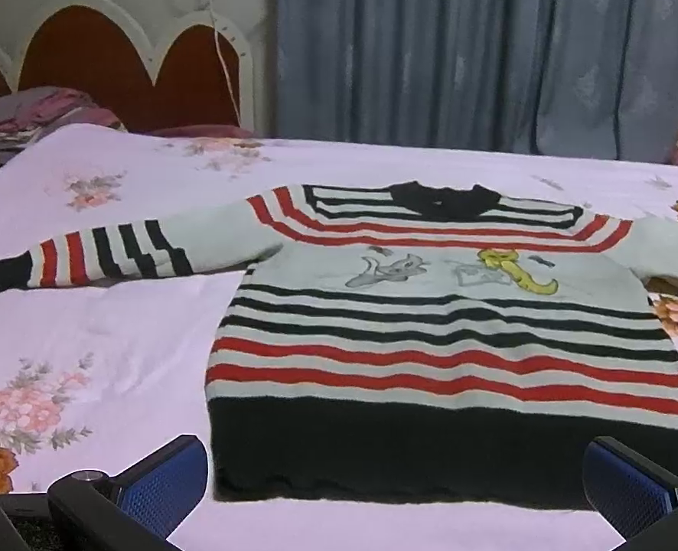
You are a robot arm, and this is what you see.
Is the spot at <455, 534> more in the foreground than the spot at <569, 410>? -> yes
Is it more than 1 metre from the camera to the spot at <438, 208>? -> no
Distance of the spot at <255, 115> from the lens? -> 2.041 metres
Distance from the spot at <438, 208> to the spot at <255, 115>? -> 1.425 metres
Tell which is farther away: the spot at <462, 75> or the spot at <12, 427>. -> the spot at <462, 75>
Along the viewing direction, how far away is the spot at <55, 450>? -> 0.392 metres
